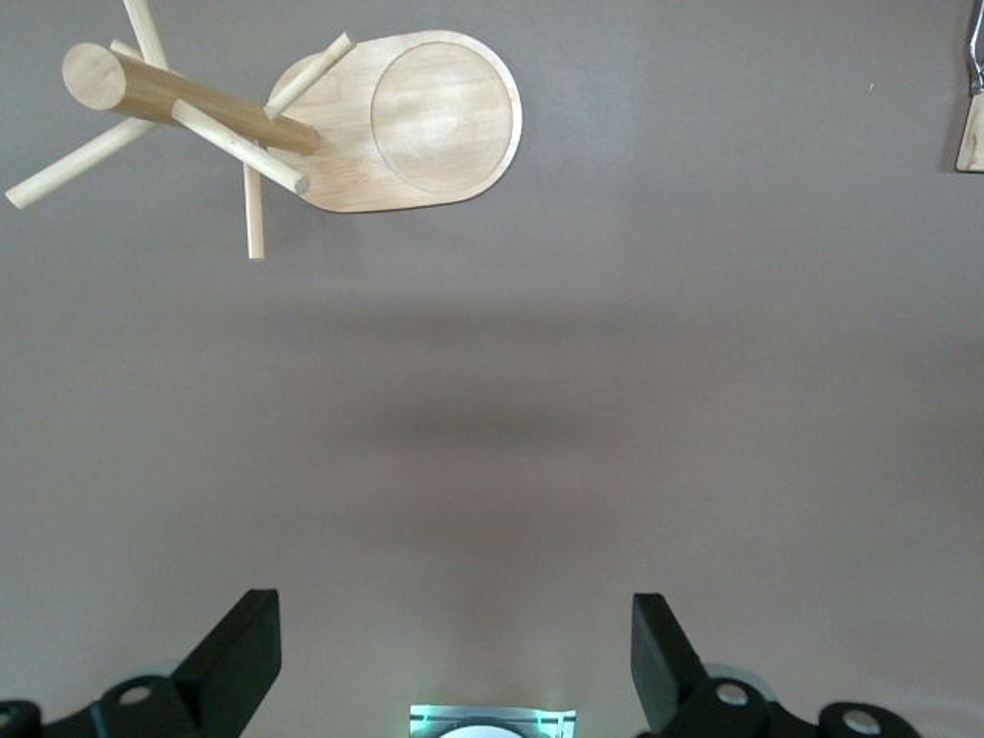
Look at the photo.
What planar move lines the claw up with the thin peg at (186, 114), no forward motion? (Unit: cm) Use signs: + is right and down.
-13.6, -17.5
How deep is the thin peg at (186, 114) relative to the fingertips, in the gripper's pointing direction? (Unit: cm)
13.0
